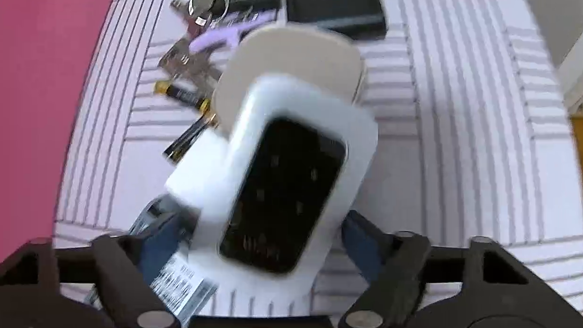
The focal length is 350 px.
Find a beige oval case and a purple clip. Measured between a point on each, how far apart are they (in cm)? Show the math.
Beige oval case: pixel (302, 57), depth ≈ 18.3 cm
Purple clip: pixel (217, 41), depth ≈ 22.9 cm
Offset in the image plane ≈ 5.6 cm
Depth offset = 22.9 - 18.3 = 4.6 cm
Distance = sqrt(offset in the image plane^2 + depth offset^2) = sqrt(5.6^2 + 4.6^2) = 7.2 cm
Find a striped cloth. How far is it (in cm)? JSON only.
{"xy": [454, 76], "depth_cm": 18.7}
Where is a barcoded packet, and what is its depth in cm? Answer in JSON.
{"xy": [182, 285], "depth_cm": 17.4}
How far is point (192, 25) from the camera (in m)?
0.242
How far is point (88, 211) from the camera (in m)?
0.214
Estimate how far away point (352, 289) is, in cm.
16.0
